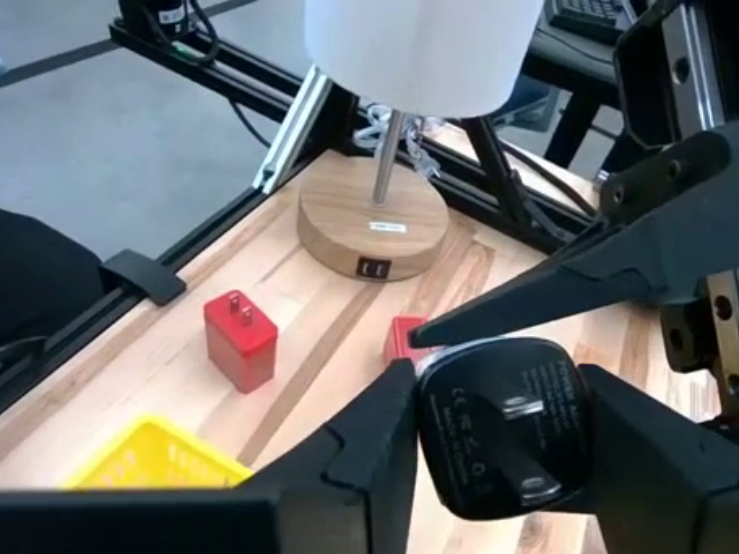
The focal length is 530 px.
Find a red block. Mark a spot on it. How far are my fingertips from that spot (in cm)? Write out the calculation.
Where the fingertips would meet: at (500, 386), depth ≈ 10.9 cm
Red block: at (239, 325), depth ≈ 34.1 cm
Ahead = object depth − fingertip depth = 34.1 − 10.9 = 23.2 cm
Right of the fingertips ≈ -14.6 cm
Down from the fingertips ≈ 0.1 cm
Total distance = √(ahead² + right² + down²) = √(23.2² + (-14.6)² + 0.1²) = 27.4 cm
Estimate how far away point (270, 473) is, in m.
0.062
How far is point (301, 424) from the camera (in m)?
0.366
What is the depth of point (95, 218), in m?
1.509
